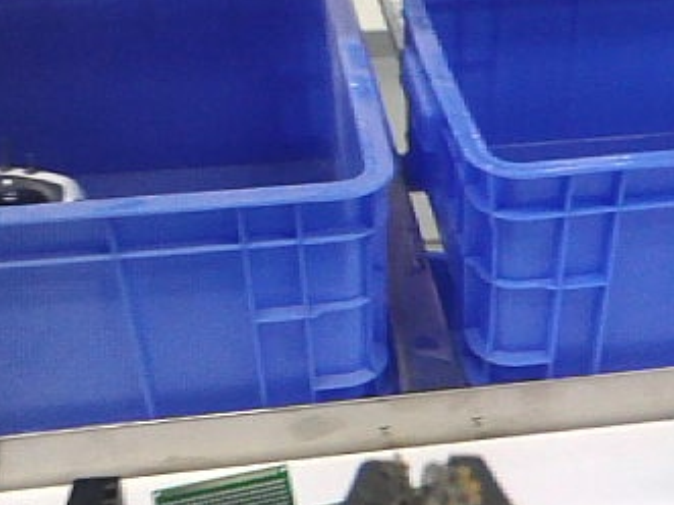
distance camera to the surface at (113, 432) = 541 mm
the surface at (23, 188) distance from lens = 695 mm
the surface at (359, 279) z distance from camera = 513 mm
